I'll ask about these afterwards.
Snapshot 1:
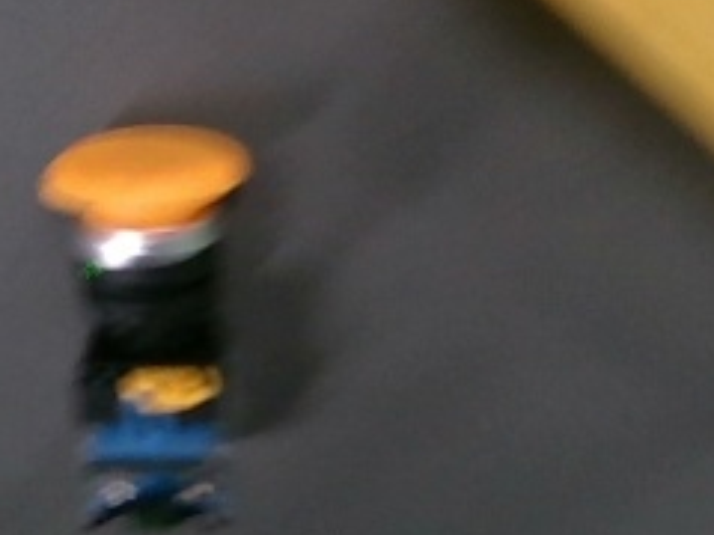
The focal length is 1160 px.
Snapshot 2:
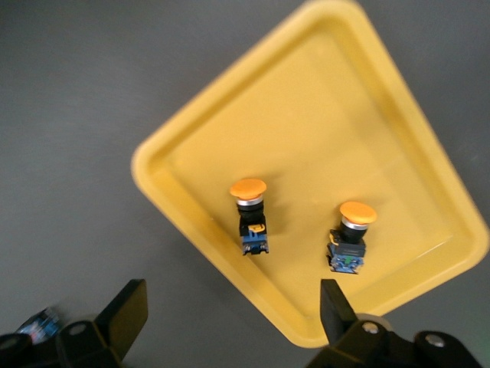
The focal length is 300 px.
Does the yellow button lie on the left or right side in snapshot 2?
Right

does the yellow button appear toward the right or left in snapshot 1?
Left

